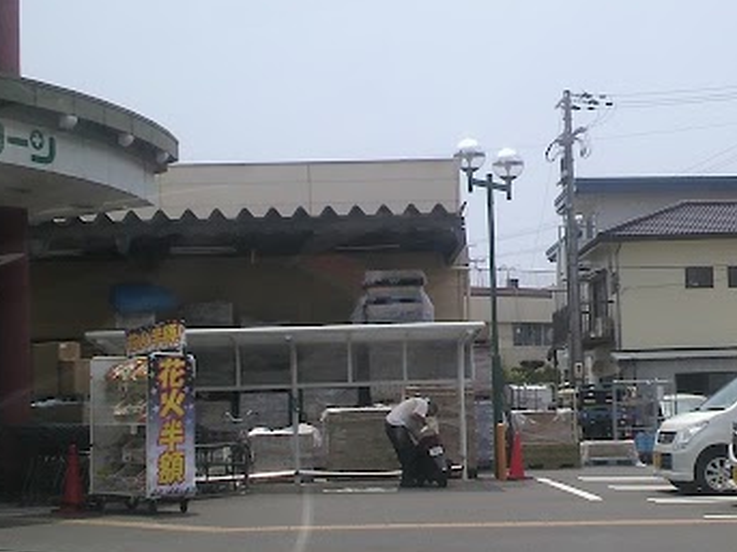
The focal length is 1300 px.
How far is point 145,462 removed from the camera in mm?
16377

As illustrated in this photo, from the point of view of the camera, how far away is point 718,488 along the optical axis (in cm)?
1742

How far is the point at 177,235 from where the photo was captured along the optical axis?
2654 cm

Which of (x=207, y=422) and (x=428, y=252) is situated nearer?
(x=207, y=422)

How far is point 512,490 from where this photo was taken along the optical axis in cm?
1892

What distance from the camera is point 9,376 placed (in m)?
18.5

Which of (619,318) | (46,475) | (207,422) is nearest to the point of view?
(46,475)

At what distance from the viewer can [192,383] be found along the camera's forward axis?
16.7 metres

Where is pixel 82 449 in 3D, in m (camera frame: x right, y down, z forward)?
(-3.83, 2.36, 17.70)

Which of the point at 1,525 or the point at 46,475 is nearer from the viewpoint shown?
the point at 1,525

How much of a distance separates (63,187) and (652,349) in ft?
83.9

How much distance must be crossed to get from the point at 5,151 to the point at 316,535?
6254 mm

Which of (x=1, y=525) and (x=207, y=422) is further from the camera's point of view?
(x=207, y=422)

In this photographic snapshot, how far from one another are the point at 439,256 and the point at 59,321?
860 cm

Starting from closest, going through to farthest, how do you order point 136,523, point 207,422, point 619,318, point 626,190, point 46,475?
1. point 136,523
2. point 46,475
3. point 207,422
4. point 619,318
5. point 626,190

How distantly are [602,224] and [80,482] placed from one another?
121 feet

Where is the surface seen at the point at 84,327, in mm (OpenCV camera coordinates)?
(-6308, 1184, 29605)

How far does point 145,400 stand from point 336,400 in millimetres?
6813

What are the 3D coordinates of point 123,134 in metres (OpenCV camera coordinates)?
(-3.18, -1.83, 17.48)

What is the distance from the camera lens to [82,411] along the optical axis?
69.9ft

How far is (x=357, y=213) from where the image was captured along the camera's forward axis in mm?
26103

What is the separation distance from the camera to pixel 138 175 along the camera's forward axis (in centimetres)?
1850

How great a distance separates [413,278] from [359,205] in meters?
3.30
